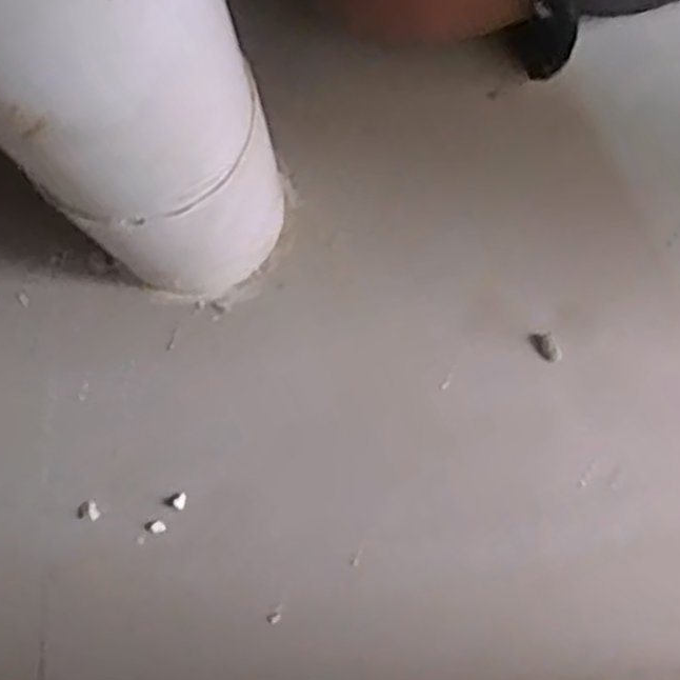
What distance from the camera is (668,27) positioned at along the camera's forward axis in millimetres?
444

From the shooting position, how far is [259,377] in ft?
1.385

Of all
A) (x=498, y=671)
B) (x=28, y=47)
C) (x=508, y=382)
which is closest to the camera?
(x=28, y=47)

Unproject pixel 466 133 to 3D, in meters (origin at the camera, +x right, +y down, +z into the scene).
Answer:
(0.067, -0.109, 0.443)

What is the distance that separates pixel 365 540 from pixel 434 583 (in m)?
0.037

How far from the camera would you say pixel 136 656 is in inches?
15.27

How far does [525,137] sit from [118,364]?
241 millimetres

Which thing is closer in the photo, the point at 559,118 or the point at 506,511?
the point at 506,511

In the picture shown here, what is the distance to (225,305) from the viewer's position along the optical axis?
426 millimetres

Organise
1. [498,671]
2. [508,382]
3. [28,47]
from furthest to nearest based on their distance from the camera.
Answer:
[508,382] > [498,671] > [28,47]

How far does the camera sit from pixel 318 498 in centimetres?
40.9

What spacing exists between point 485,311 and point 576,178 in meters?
0.089

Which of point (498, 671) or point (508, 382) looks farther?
point (508, 382)

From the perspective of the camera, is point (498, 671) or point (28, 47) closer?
point (28, 47)

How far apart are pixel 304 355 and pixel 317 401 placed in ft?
0.079

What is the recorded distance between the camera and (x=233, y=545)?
404 millimetres

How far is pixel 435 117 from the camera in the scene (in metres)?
0.441

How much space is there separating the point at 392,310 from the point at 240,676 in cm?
18.6

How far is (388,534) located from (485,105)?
0.226m

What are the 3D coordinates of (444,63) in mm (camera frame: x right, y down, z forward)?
(55, -144, 439)

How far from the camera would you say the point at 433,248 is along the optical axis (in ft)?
1.429

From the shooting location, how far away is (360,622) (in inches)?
15.39

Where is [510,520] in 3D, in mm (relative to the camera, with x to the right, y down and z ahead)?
(81, 86, 402)
